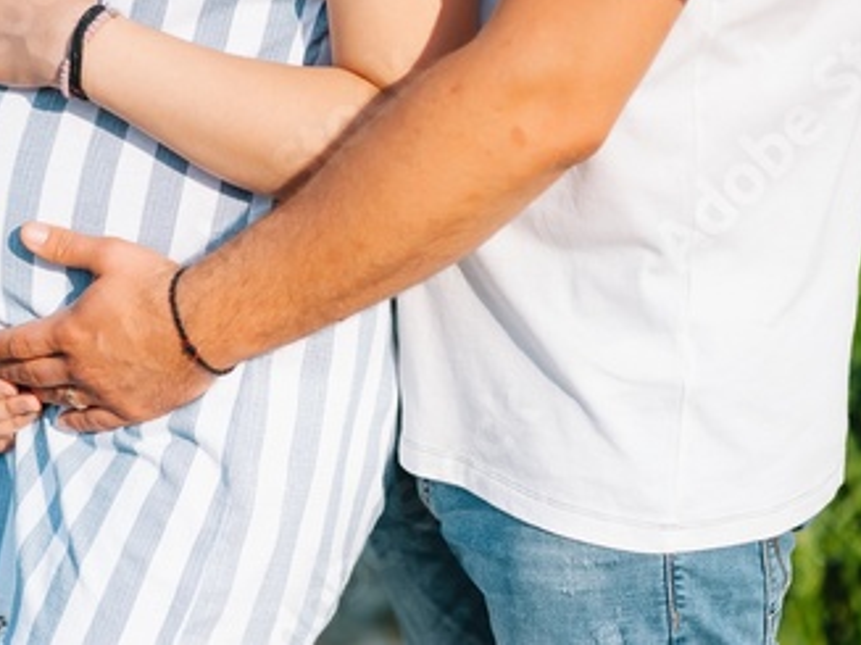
Judge whether the black beaded bracelet near (182, 330) lies more than 3.7 ft away from the camera.
A: No
B: Yes
B: Yes
Find the distance between the black beaded bracelet near (182, 330) and the spot at (451, 164).
A: 0.3 ft
B: 0.7 ft
B: 0.7 ft
How far back from the lens is the spot at (148, 275)?
A: 5.6 ft
B: 2.7 ft
C: 11.6 ft
A: 5.6 ft
